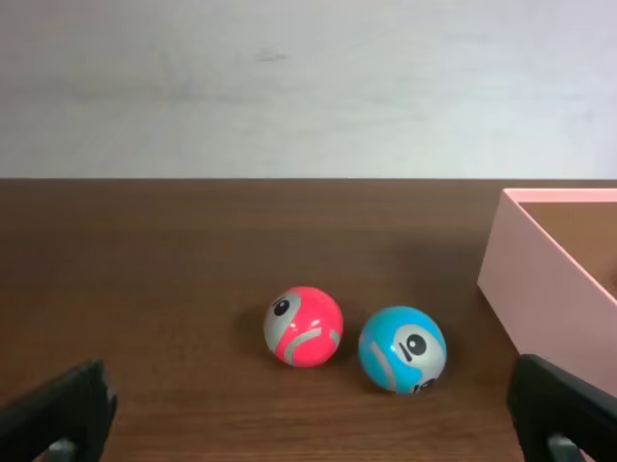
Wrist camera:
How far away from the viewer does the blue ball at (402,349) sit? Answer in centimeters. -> 26.5 centimeters
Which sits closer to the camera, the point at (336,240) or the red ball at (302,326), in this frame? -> the red ball at (302,326)
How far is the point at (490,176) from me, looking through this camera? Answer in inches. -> 24.9 inches
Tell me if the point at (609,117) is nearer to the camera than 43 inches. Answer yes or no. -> yes
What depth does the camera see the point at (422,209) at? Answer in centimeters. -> 53.8 centimeters
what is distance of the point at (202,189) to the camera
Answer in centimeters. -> 58.8 centimeters
